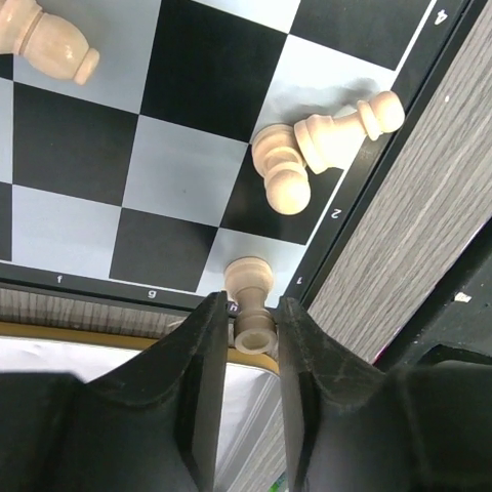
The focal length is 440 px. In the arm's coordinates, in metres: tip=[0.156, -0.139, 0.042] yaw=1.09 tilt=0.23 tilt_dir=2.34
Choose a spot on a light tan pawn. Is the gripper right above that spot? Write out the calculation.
Light tan pawn: at (247, 272)
Going straight down, the gripper lands at: (248, 301)
Gap right in the picture ~ 0.000 m
Gap up in the picture ~ 0.004 m
Picture right, in the arm's axes = (cos(yaw), sin(yaw)) = (cos(1.09), sin(1.09)) = (0.462, 0.887)
Picture up, in the arm's axes = (-sin(yaw), cos(yaw)) = (-0.887, 0.462)
Move = gap right * picture right + gap up * picture up = 0.000 * (0.462, 0.887) + 0.004 * (-0.887, 0.462) = (-0.004, 0.002) m
Goal = tip + move = (0.156, -0.139) + (-0.004, 0.002) = (0.152, -0.137) m
Length of the move = sqrt((-0.004)**2 + 0.002**2) = 0.004 m
Lined up (within 0.02 m)? 0.004 < 0.02, so yes
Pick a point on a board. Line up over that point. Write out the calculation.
Board: at (48, 185)
Going straight down, the gripper lands at: (248, 301)
Gap right in the picture ~ -0.059 m
Gap up in the picture ~ 0.039 m
Picture right, in the arm's axes = (cos(yaw), sin(yaw)) = (cos(1.09), sin(1.09)) = (0.462, 0.887)
Picture up, in the arm's axes = (-sin(yaw), cos(yaw)) = (-0.887, 0.462)
Move = gap right * picture right + gap up * picture up = -0.059 * (0.462, 0.887) + 0.039 * (-0.887, 0.462) = (-0.062, -0.034) m
Goal = tip + move = (0.156, -0.139) + (-0.062, -0.034) = (0.094, -0.173) m
Length of the move = sqrt((-0.062)**2 + (-0.034)**2) = 0.071 m
Lined up before the move (within 0.02 m)? 0.071 >= 0.02, so no
